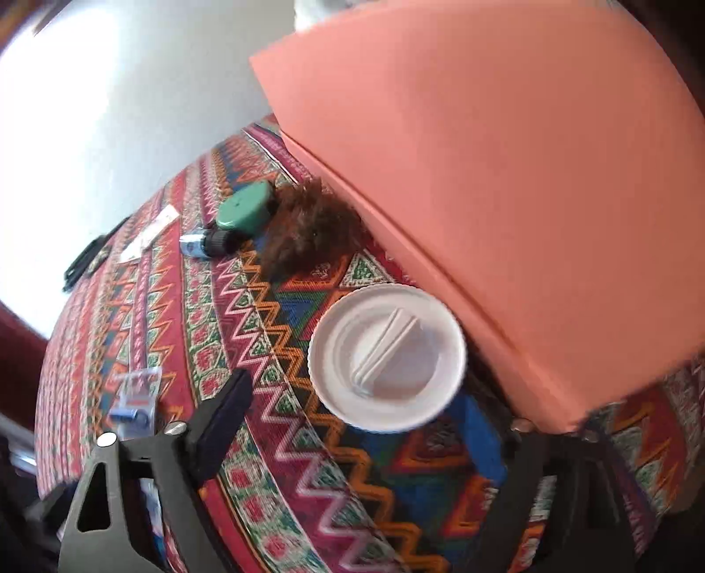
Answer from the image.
What's the distance from my viewpoint to the surface at 290,216? Use a full sentence.
Looking through the camera, the surface at 290,216 is about 0.195 metres away.
which is deeper the surface at 339,366 or the surface at 159,385
Use a full sentence.
When the surface at 339,366 and the surface at 159,385 are compared by camera distance, the farther is the surface at 159,385.
Depth reading at the surface at 513,423? Use a full sentence.
Looking through the camera, the surface at 513,423 is about 0.071 metres away.
depth from camera for the surface at 497,472
Use a full sentence.
The surface at 497,472 has a depth from the camera of 0.061 metres.
Which has more distance from the camera: the surface at 270,221 or the surface at 272,440? Use a full sentence.
Of the surface at 272,440 and the surface at 270,221, the one farther from the camera is the surface at 270,221.
How far are the surface at 290,216 and the surface at 270,221 from each other? Use a full sentence.
distance from the surface at 290,216 to the surface at 270,221 is roughly 0.023 metres
